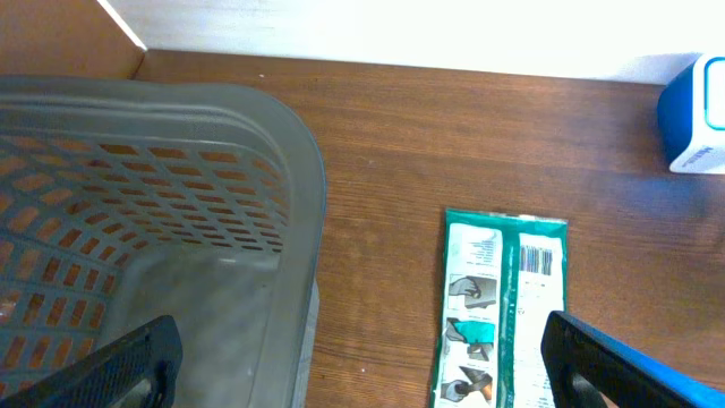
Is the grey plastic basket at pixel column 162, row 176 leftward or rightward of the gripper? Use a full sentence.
From the hand's current position, the grey plastic basket at pixel column 162, row 176 is to the left.
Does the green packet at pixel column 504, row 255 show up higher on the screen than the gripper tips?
Yes.
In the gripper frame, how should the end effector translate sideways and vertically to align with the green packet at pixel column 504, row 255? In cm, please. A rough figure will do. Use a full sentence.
The alignment correction needed for the green packet at pixel column 504, row 255 in the tool frame is 16 cm to the right and 17 cm down.
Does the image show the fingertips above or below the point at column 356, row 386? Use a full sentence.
The fingertips appear above the point at column 356, row 386 in the image.
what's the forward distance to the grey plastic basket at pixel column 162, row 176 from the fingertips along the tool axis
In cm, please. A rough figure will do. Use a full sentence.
Looking down the gripper's axis, the fingertips are behind the grey plastic basket at pixel column 162, row 176 by 18 cm.
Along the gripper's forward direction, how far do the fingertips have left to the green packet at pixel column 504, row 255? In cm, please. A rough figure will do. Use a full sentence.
For the fingertips to be even with the green packet at pixel column 504, row 255, the arm must advance 28 cm.
